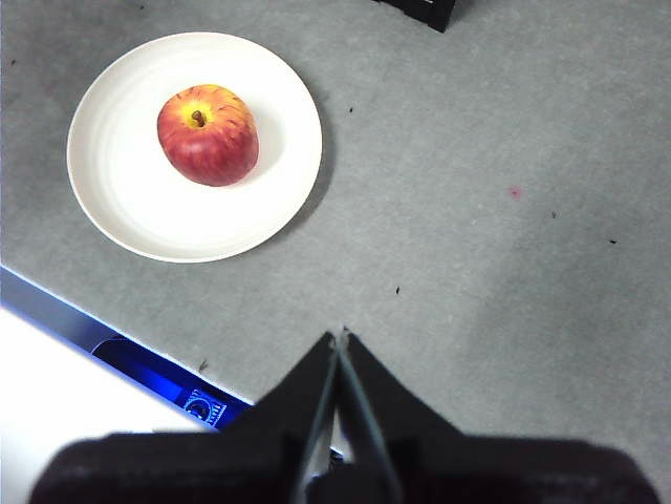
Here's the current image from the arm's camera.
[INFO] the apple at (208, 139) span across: 6.8cm.
